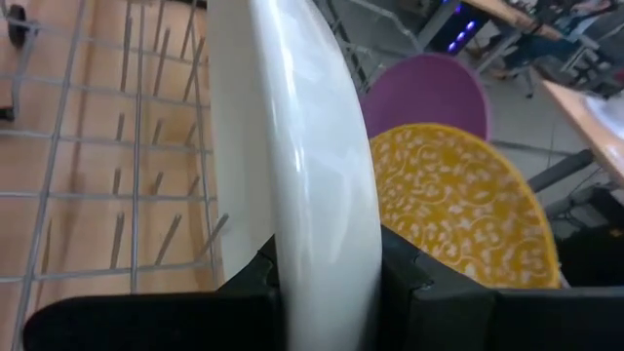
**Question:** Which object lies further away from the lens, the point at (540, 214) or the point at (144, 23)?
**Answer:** point at (144, 23)

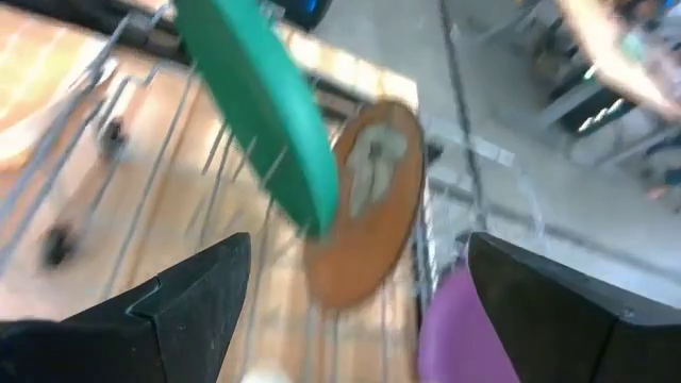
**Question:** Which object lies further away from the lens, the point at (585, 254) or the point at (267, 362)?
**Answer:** point at (585, 254)

